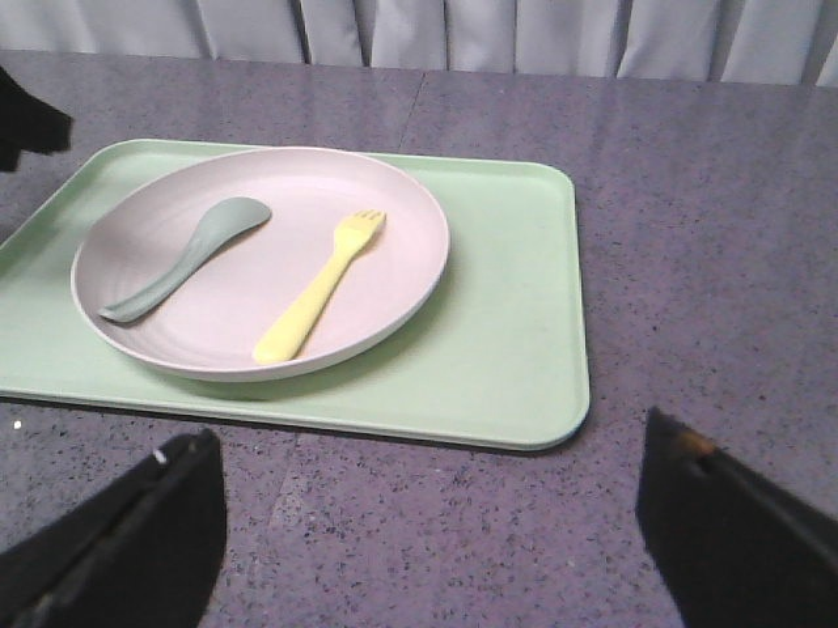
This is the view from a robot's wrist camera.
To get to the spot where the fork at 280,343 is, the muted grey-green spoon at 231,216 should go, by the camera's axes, 50 mm right, 81 mm down and 77 mm back.
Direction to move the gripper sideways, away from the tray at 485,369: left.
